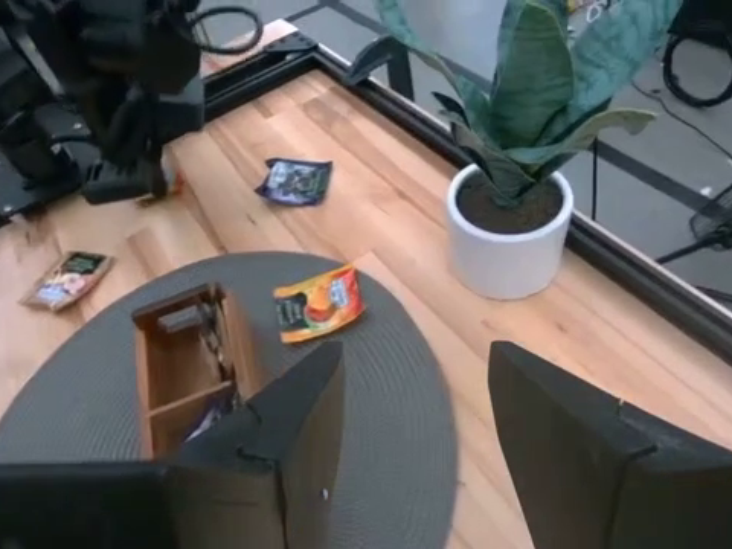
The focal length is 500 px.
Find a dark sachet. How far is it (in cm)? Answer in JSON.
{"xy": [296, 182], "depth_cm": 53.2}
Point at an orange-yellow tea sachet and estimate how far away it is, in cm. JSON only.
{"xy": [321, 304], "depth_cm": 42.7}
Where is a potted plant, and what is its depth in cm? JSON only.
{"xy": [523, 124], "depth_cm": 31.0}
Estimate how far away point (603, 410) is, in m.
0.07
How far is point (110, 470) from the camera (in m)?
0.04
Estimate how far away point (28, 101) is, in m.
0.52
